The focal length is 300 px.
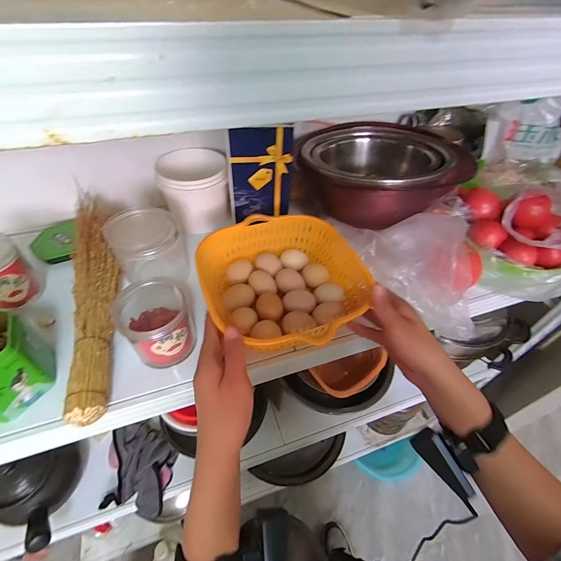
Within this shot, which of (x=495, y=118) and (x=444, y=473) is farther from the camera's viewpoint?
(x=495, y=118)

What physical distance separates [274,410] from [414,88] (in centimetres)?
77.4

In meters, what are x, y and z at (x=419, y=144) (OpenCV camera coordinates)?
(0.253, -0.249, 0.555)

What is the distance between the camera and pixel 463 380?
341 mm

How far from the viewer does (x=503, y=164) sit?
24.14 inches

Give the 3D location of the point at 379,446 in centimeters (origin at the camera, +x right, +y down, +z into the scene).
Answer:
(40.3, 67.4, 124.4)

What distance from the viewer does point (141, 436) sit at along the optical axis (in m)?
0.708

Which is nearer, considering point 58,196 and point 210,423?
point 210,423

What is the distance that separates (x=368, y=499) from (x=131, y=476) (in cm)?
97.8

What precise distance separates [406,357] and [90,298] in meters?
0.420

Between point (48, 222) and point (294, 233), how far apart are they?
49.5cm

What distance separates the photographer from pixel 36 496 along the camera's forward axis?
0.611 metres

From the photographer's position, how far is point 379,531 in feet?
3.889

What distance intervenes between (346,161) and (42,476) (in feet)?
2.886

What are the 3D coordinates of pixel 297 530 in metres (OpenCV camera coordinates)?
(0.052, 0.771, 0.942)

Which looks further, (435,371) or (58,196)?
(58,196)

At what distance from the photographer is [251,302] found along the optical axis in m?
0.452

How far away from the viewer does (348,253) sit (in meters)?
0.457

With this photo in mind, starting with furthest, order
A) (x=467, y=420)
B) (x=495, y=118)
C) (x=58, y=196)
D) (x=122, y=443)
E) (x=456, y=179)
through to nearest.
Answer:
(x=122, y=443) > (x=58, y=196) > (x=495, y=118) > (x=456, y=179) > (x=467, y=420)

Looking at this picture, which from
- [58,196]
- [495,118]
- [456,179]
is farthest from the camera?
[58,196]

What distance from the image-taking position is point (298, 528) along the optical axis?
37.91 inches

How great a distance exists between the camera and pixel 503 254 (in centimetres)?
49.7

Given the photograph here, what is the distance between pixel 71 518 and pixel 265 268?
2.182ft
